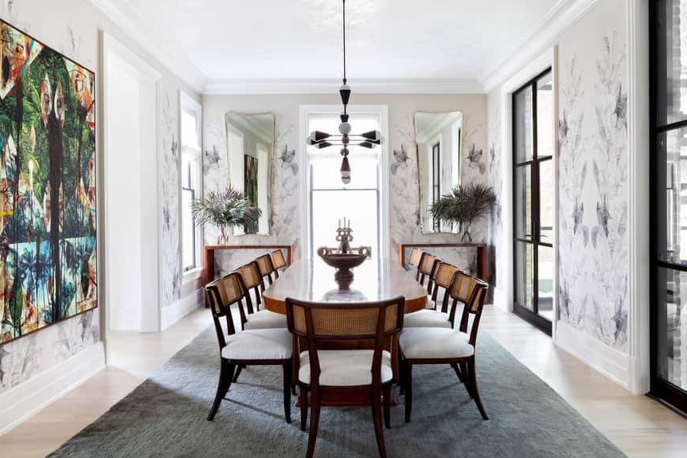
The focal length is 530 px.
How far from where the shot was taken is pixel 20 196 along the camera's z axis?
3004mm

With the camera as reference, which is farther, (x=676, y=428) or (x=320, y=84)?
(x=320, y=84)

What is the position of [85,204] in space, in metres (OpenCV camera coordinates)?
(-1.85, -0.18, 3.81)

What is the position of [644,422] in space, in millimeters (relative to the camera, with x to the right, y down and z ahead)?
(1683, 1080, 2952)

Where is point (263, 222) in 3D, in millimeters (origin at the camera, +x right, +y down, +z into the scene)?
(-1061, -87, 6989)

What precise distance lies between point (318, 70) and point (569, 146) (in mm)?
3184

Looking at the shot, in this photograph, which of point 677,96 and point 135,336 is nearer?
point 677,96

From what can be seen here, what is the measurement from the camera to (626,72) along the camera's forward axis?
349cm

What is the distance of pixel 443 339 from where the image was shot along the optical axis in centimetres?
299

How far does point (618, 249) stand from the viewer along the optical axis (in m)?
3.64

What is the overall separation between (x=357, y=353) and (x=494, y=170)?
4.59 m

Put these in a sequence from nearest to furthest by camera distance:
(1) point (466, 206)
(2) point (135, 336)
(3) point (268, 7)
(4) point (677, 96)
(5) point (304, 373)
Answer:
(5) point (304, 373)
(4) point (677, 96)
(3) point (268, 7)
(2) point (135, 336)
(1) point (466, 206)

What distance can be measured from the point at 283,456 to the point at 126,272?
3.72 meters

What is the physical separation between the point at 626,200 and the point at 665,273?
0.53 m

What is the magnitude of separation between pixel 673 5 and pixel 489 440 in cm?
281

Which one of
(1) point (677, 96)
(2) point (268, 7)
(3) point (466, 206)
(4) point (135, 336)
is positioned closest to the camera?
(1) point (677, 96)

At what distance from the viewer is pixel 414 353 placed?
295 centimetres

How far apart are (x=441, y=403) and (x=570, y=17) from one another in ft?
10.7

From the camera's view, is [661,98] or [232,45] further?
[232,45]

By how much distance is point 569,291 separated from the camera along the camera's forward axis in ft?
14.8

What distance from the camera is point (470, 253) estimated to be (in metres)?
6.97

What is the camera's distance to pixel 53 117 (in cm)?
335

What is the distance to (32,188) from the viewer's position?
3.12m
